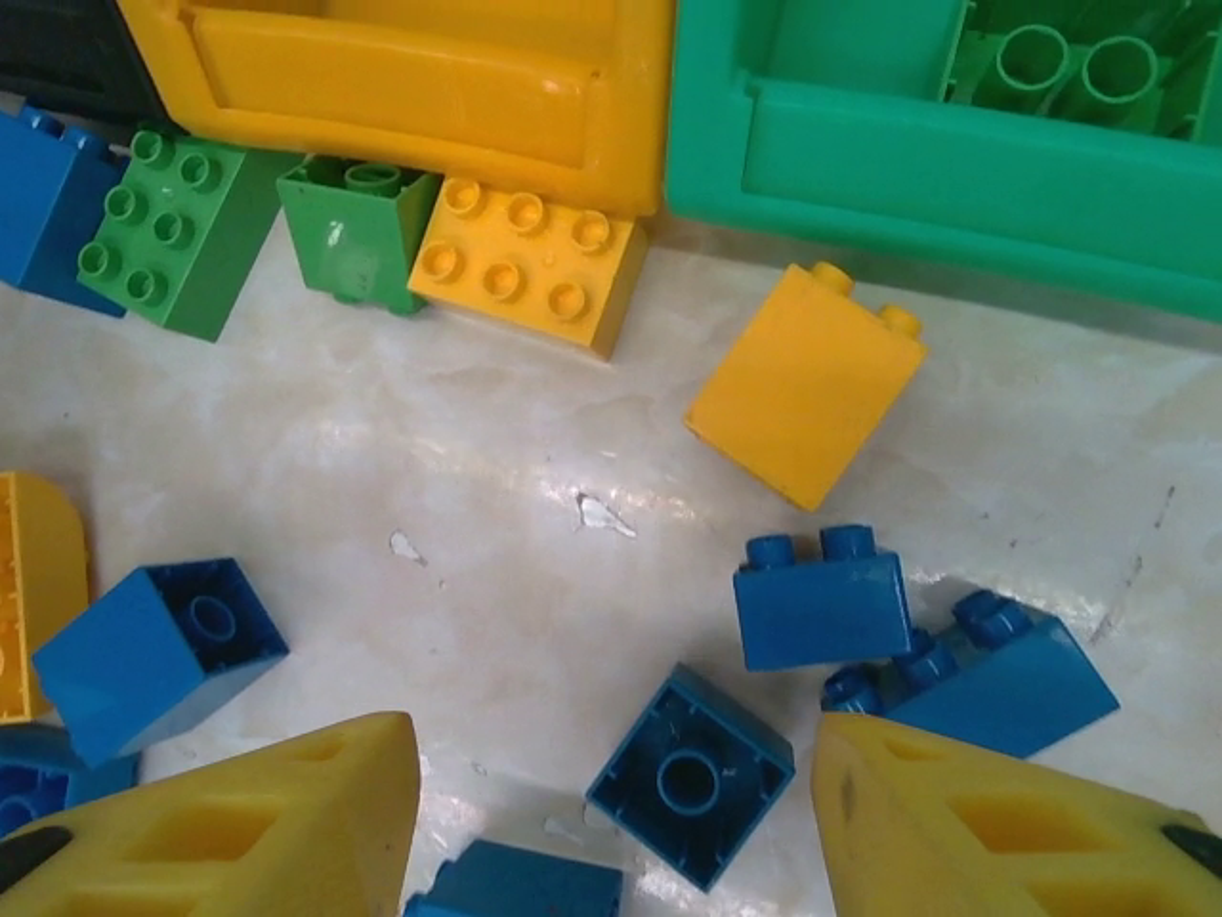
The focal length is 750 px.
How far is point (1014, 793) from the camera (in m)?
0.070
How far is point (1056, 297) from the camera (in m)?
0.166
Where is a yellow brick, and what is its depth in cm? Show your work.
Pixel: (548, 268)
Edges: (430, 224), (631, 293)
Apparent size = √((631 - 430)² + (293 - 224)²) = 213 px
Real size ≈ 5.0 cm
Depth = focal length × real size / apparent size = 750 × 5.0 / 213 = 17.6 cm
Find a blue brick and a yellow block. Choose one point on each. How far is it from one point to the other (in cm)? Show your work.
Blue brick: at (697, 772), depth ≈ 16.1 cm
Yellow block: at (812, 377), depth ≈ 14.5 cm
Difference in the image plane ≈ 8.6 cm
Depth difference = 16.1 - 14.5 = 1.6 cm
Straight-line distance = √(difference in the image plane² + depth difference²) = √(8.6² + 1.6²) = 8.7 cm
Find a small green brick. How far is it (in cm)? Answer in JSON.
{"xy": [172, 253], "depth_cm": 19.1}
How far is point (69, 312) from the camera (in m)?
0.220
